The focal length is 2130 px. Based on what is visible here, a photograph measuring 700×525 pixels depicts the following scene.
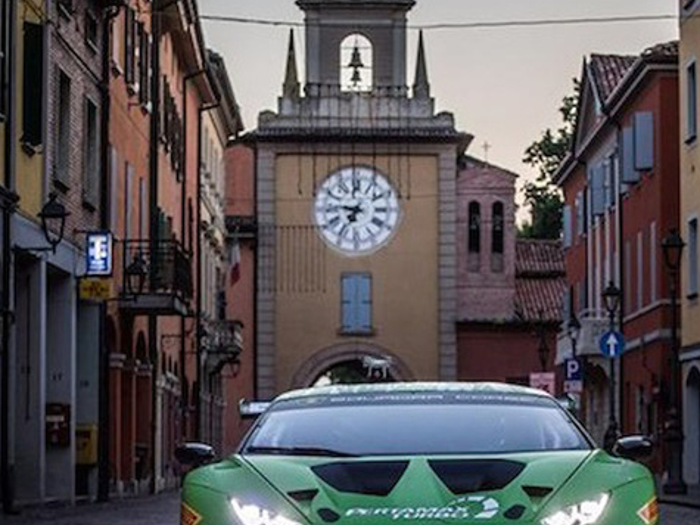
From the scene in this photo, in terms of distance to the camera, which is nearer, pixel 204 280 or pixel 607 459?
pixel 607 459

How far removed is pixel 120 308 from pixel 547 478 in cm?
3133

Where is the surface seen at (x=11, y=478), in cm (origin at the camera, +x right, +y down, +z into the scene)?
(-446, 284, 2802)

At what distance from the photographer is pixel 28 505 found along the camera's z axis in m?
29.5

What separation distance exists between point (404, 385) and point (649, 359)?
43399mm

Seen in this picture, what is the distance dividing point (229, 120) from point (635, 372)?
23.0 metres

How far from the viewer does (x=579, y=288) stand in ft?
228

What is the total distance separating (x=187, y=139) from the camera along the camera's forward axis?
58.6 meters

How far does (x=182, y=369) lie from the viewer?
55825mm

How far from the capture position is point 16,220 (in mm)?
28897

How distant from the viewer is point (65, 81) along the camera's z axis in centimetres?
3411

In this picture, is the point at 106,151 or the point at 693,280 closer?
the point at 106,151

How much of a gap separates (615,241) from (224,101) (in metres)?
16.2

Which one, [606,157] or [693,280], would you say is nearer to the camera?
[693,280]

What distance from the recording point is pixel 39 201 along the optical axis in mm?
30809

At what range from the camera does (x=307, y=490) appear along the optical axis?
948 cm

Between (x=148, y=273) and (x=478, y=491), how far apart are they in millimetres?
32060

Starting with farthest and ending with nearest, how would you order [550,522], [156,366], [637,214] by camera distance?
[637,214] → [156,366] → [550,522]

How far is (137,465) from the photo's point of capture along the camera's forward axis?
44983 mm

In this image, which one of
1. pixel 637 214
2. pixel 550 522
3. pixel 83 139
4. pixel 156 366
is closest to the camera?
pixel 550 522

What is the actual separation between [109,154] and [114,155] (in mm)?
1002

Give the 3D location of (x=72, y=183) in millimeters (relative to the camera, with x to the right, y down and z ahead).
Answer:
(-4482, -1275, 34552)

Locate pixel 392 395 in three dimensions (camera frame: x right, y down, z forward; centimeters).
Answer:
(22, 69, 1105)
